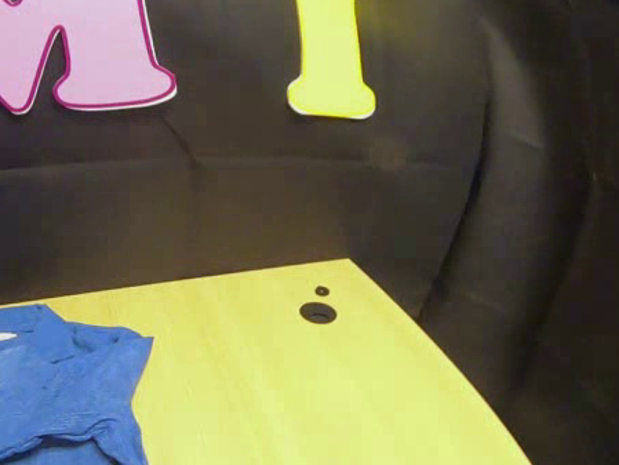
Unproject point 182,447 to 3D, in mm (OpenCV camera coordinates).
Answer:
(-118, 255, 402)

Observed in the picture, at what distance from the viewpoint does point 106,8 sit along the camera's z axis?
0.453 metres

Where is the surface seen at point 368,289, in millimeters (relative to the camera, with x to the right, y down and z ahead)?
(110, 107, 802)

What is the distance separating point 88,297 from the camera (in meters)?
0.629

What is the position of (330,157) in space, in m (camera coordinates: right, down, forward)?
(0.043, -0.138, 0.741)

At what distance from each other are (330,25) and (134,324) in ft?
2.013

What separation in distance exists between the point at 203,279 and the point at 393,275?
44.8 cm

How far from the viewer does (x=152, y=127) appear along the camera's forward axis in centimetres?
55.5

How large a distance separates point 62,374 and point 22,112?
1.262ft

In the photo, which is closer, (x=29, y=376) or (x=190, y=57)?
(x=29, y=376)

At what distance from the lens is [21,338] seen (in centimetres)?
49.5

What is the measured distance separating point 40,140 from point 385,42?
595mm

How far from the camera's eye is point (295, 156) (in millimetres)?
703

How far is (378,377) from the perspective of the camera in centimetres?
58.1

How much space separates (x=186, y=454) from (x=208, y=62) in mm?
545

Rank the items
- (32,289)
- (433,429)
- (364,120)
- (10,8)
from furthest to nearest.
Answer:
(364,120) → (32,289) → (433,429) → (10,8)

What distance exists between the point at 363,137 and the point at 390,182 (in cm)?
12.6

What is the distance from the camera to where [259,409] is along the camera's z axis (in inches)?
19.04

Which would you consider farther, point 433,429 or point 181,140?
point 181,140

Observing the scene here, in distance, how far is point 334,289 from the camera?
778 mm

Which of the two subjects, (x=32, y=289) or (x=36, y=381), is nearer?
(x=36, y=381)

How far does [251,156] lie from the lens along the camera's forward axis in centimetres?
66.1

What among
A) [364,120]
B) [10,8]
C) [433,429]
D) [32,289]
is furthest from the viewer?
[364,120]
